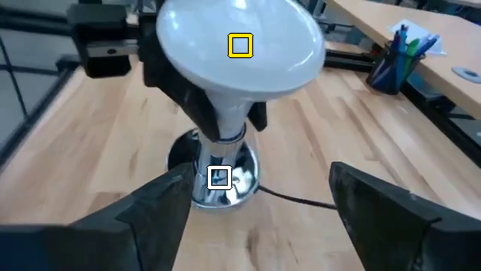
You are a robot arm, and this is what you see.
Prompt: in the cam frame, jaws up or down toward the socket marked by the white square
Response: down

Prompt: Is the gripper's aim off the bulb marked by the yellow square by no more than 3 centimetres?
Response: No.

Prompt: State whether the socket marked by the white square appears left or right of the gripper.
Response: left

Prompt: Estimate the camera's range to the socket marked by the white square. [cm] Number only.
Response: 24.8

